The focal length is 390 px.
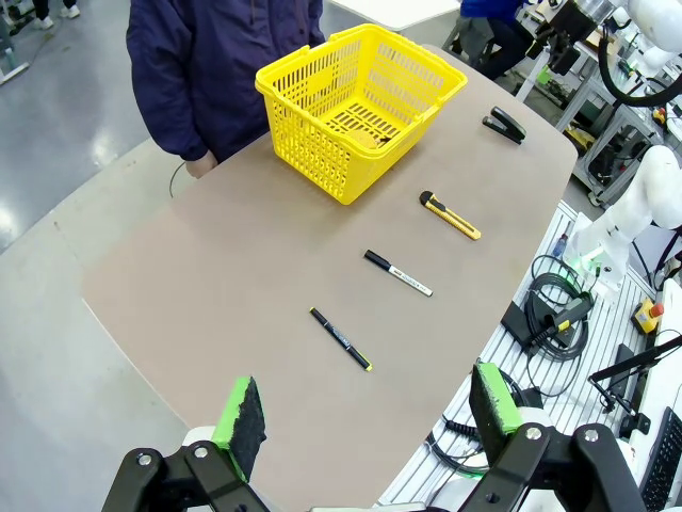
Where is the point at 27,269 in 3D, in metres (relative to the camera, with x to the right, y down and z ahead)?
(-1.457, 0.047, 1.379)

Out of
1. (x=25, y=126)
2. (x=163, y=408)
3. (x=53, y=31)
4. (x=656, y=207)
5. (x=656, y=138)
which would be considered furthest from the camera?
(x=53, y=31)

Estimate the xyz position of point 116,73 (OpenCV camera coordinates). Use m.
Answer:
(-1.476, -1.230, 2.046)

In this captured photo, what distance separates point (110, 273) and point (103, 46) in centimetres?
263.7

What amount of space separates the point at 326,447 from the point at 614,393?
702 mm

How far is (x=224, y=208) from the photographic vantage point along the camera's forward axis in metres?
0.668

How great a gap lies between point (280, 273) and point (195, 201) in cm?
21.3

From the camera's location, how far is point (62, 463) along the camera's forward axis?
1.067 meters

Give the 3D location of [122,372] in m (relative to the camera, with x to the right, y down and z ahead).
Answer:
(-0.852, 0.444, 1.301)

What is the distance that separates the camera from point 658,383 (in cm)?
75.1

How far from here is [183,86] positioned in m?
0.673

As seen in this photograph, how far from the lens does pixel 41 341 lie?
4.134ft

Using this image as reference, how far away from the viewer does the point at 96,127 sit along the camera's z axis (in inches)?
71.49

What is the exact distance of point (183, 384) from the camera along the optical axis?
521 millimetres

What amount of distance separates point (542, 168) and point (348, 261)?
61.6 cm

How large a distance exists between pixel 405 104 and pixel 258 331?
1.877 ft

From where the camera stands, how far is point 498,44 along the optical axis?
2243 mm

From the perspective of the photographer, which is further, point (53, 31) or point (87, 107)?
point (53, 31)

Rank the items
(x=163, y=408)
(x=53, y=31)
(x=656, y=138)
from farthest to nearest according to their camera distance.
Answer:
(x=53, y=31)
(x=656, y=138)
(x=163, y=408)

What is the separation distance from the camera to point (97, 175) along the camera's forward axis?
167.7 cm

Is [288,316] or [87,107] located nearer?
[288,316]

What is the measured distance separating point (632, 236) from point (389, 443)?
818 millimetres

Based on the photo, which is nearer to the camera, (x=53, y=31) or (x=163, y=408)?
(x=163, y=408)
